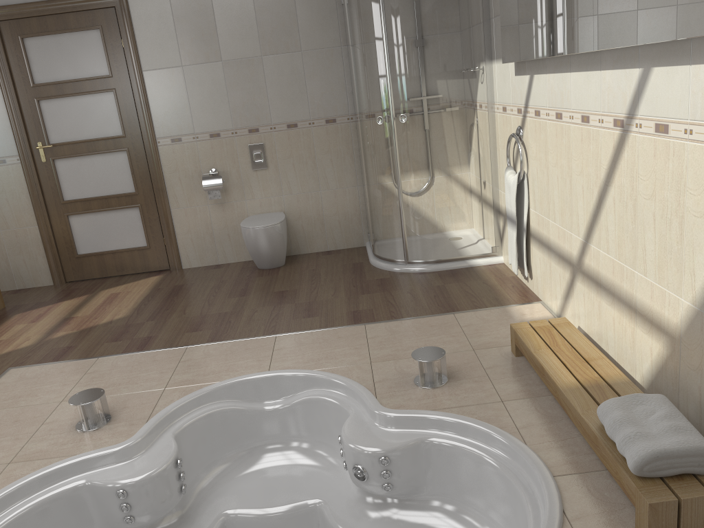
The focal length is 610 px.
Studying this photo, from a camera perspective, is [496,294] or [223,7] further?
[223,7]

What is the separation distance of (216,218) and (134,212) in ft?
2.19

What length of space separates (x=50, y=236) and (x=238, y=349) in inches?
99.7

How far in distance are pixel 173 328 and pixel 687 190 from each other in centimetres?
287

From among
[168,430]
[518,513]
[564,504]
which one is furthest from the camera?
[168,430]

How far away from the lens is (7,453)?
8.29ft

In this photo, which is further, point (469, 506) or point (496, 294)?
point (496, 294)

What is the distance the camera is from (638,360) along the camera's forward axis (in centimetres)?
233

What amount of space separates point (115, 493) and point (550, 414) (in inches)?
66.4

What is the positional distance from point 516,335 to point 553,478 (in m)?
0.89

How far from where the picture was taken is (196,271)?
4.90 metres

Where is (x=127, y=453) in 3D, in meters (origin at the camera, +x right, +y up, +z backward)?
(-0.90, -0.76, -2.44)

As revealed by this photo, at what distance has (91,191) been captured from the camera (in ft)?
16.0

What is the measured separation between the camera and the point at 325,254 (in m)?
4.96

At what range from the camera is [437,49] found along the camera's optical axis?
381 cm

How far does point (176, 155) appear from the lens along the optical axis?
478 cm

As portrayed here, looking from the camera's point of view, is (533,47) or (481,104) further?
(481,104)

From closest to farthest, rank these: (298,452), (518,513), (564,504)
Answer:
1. (564,504)
2. (518,513)
3. (298,452)

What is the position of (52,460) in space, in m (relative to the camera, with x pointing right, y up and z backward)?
(-1.19, -0.78, -2.43)

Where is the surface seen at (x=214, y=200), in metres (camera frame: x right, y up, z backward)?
(-1.10, 0.51, -4.89)

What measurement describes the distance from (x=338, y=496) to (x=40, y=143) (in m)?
3.71

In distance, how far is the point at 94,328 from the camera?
153 inches

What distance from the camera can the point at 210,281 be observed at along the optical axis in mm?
4591
